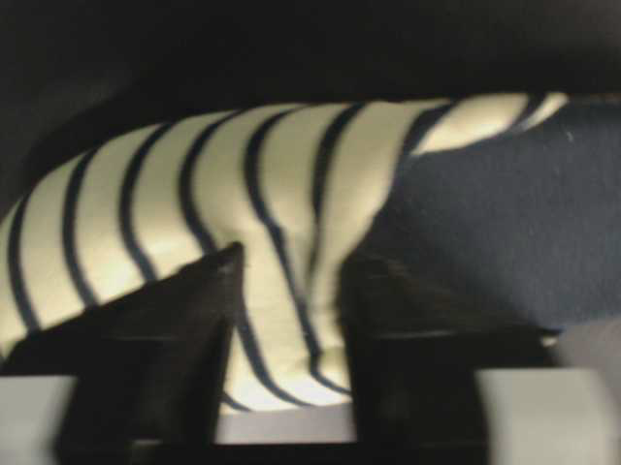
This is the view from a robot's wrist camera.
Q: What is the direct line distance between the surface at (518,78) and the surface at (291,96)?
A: The real-world distance between the surface at (518,78) and the surface at (291,96) is approximately 7.2 centimetres.
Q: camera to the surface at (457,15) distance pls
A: The camera is separated from the surface at (457,15) by 19.1 centimetres.
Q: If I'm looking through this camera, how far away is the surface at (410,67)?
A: The distance between the lens and the surface at (410,67) is 19.6 centimetres.
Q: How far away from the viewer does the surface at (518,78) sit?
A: In camera coordinates, the surface at (518,78) has a depth of 19.6 centimetres.
